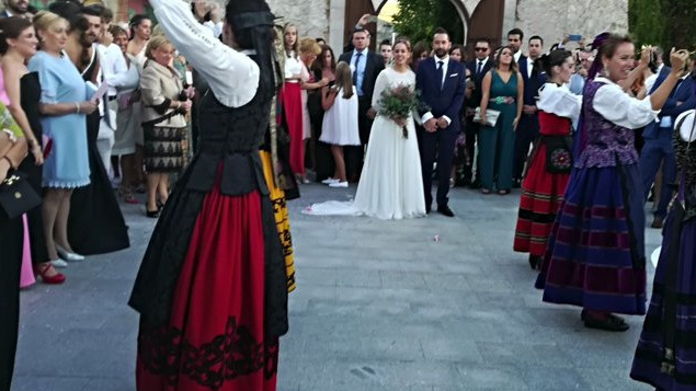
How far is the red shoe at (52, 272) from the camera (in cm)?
537.9
